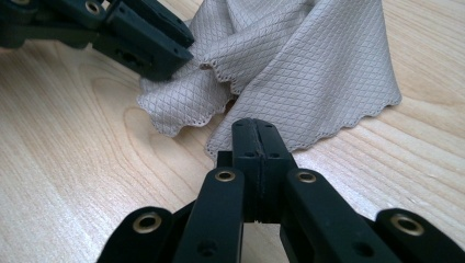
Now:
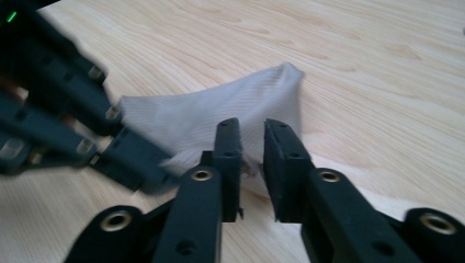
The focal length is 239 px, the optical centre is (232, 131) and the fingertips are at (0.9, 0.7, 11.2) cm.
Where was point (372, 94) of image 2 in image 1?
[448, 9]
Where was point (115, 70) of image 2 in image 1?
out of view
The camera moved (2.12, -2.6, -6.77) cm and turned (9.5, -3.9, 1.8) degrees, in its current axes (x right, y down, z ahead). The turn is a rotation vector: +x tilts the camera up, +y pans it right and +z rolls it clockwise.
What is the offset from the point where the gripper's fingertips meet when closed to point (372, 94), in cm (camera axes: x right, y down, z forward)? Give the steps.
In image 1: (448, 9)
Lens distortion: small
Without the rotation = (448, 9) rotated by (-9.5, 3.9, -1.8) degrees = (459, 43)
Disparity in x = 459 − 372 = 87 px
Pixels from centre = 459 − 232 = 227 px
Depth = (focal length × move right − pixels from centre × move ahead) ÷ disparity = (239 × 2.12 − 227 × (-6.77)) ÷ 87 = (506.68 − (-1536.79)) ÷ 87 = 2043.47 ÷ 87 = 23.5 cm
Right of the camera ≈ 13.9 cm
Down from the camera ≈ -3.6 cm
Offset = (right, down, depth) − fingertips = (13.9, -3.6, 23.5) − (0.9, 0.7, 11.2) = (13.0, -4.3, 12.3) cm
Would closing now pinch that exact spot? no
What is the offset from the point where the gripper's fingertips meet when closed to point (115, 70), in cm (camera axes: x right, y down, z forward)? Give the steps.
In image 1: out of view, so can't triangulate
Depth ≈ 28.4 cm
Right of the camera = (x − centre x) × depth ÷ focal length = (115 − 232) × 28.4 ÷ 239 = -13.9 cm
Down from the camera = (y − centre y) × depth ÷ focal length = (70 − 131) × 28.4 ÷ 239 = -7.2 cm
Offset = (right, down, depth) − fingertips = (-13.9, -7.2, 28.4) − (0.9, 0.7, 11.2) = (-14.8, -7.9, 17.2) cm
Would closing now pinch that exact spot? no
